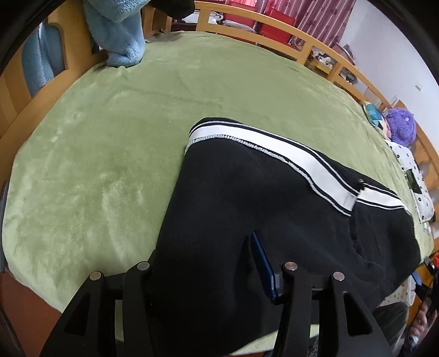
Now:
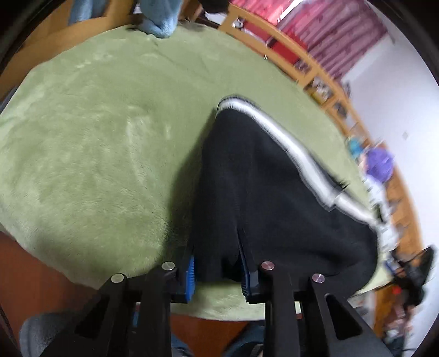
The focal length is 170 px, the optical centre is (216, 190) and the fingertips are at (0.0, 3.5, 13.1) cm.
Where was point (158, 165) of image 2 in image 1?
[134, 237]
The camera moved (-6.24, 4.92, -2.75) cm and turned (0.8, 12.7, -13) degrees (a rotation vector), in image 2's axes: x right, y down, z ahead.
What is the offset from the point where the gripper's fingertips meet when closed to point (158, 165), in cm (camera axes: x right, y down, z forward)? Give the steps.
Same point in image 1: (134, 237)
Lens distortion: too large to triangulate
Depth by eye ~ 15.1 cm
Right of the camera ~ -5.5 cm
Down from the camera ~ -2.4 cm
From the fingertips = (right, down, depth) - fingertips = (-5.5, -2.4, 15.1) - (0.0, 3.5, 13.1) = (-5.5, -5.9, 2.0) cm
If I closed now, would that point be between the fingertips? no
